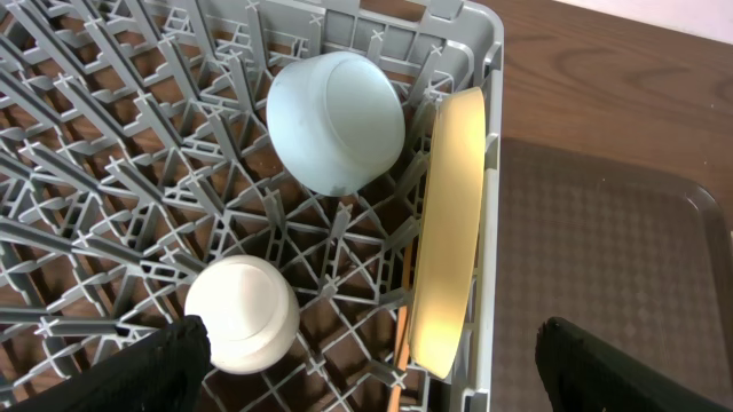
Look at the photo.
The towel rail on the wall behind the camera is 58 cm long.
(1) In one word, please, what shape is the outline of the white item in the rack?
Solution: Round
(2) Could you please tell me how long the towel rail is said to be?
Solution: 58 cm long
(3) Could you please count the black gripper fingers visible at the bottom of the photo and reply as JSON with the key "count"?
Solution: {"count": 2}
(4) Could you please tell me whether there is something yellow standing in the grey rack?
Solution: Yes, there is.
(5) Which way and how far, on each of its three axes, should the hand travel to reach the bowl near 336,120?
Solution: left 0.9 inches, up 0.4 inches and forward 7.5 inches
